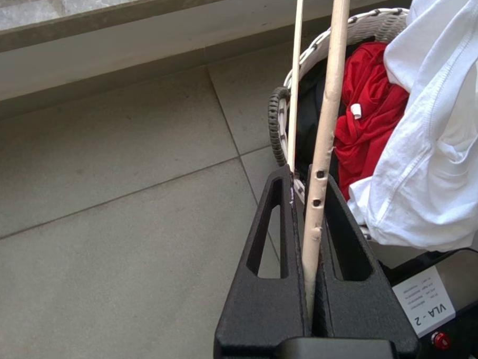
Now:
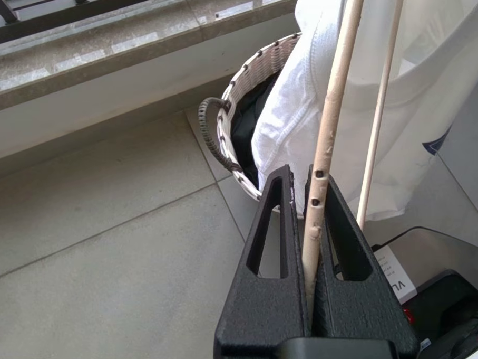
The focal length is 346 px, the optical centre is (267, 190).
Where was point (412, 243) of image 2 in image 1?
[458, 264]
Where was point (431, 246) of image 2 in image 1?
[475, 269]
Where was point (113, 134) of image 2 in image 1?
[122, 86]
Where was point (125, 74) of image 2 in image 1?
[152, 22]
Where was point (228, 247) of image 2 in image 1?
[248, 230]
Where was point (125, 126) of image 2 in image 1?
[138, 78]
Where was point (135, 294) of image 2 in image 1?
[145, 273]
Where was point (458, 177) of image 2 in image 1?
out of view
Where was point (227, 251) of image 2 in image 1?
[247, 234]
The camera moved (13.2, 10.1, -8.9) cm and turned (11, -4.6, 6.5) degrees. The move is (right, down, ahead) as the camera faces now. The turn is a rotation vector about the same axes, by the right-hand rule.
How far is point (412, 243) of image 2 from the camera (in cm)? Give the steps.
Match in image 1: (458, 264)
Lens distortion: small
With the camera's turn undone = (458, 264) rotated by (-11, 4.6, -6.5) degrees = (521, 316)
Shift in x = 521 - 412 = 109 px
Pixels from centre = 521 - 267 = 254 px
Depth = (focal length × move right - pixels from centre × move ahead) / shift = (346 × 13.2 - 254 × (-8.9)) / 109 = (4567.2 - (-2260.6)) / 109 = 6827.8 / 109 = 62.6 cm
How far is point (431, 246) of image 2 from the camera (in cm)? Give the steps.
Match in image 1: (475, 269)
Lens distortion: small
With the camera's turn undone = (475, 269) rotated by (-11, 4.6, -6.5) degrees = (542, 320)
Shift in x = 542 - 431 = 111 px
Pixels from centre = 542 - 267 = 275 px
Depth = (focal length × move right - pixels from centre × move ahead) / shift = (346 × 13.2 - 275 × (-8.9)) / 111 = (4567.2 - (-2447.5)) / 111 = 7014.7 / 111 = 63.2 cm
